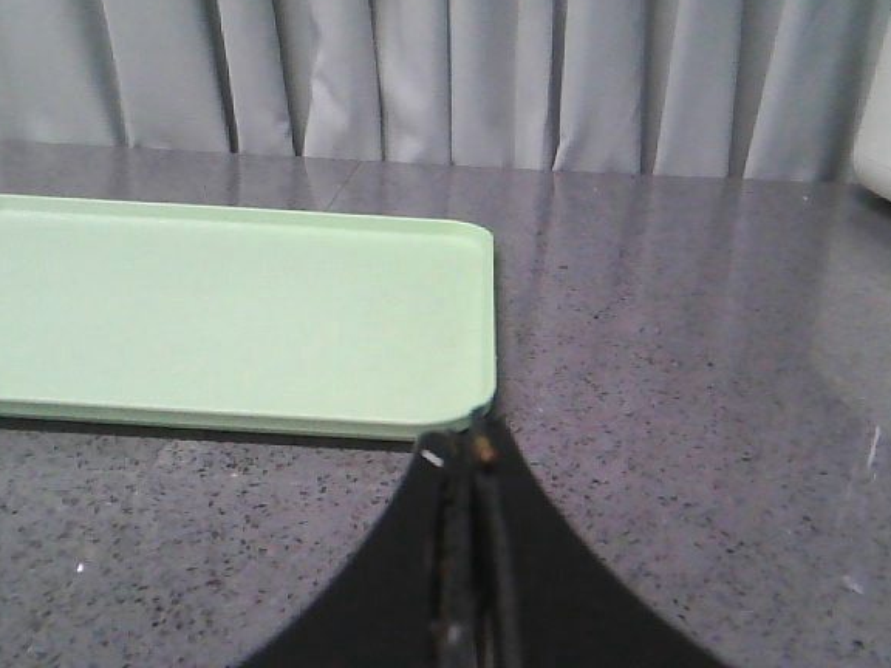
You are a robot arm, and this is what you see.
Determine the axial distance between the fingertips and the tray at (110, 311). Give it in centimetres.
=> 26.4 cm
how far is the tray off the gripper centerline, left or right? Give it in centimetres.
=> left by 18.0 cm
